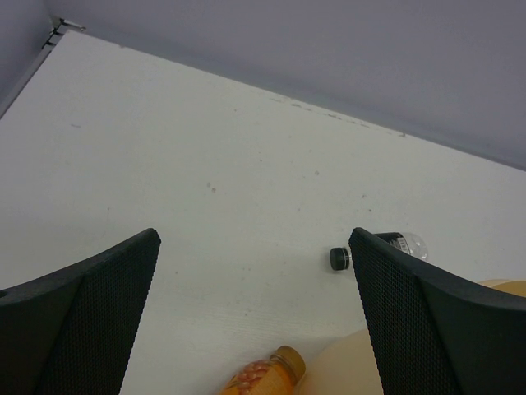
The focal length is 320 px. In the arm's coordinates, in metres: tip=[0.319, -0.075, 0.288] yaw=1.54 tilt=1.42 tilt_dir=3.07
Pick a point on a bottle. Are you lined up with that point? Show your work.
Bottle: pixel (273, 376)
Where the gripper would land if it went straight down: (196, 346)
Gap right in the picture ≈ 0.075 m
Gap up in the picture ≈ -0.034 m
Picture right, in the arm's axes = (cos(yaw), sin(yaw)) = (cos(1.54), sin(1.54)) = (0.031, 1.000)
Picture up, in the arm's axes = (-sin(yaw), cos(yaw)) = (-1.000, 0.031)
Move = gap right * picture right + gap up * picture up = 0.075 * (0.031, 1.000) + (-0.034) * (-1.000, 0.031) = (0.036, 0.074) m
New position = tip + move = (0.319, -0.075) + (0.036, 0.074) = (0.355, -0.001) m
Distance to move = sqrt(0.036^2 + 0.074^2) = 0.082 m
Lined up (within 0.02 m)? 0.082 >= 0.02, so no
